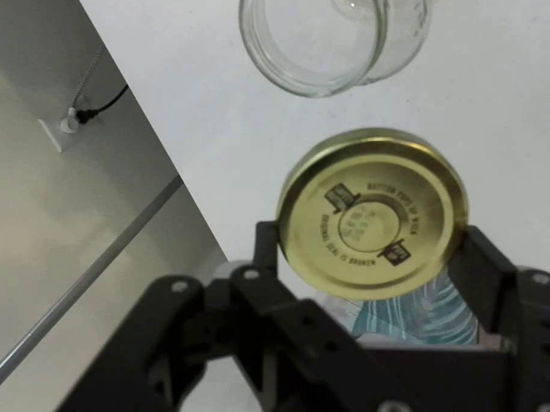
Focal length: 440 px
Edge to edge, the flat gold disc @ [370, 212] spans 0.07m.
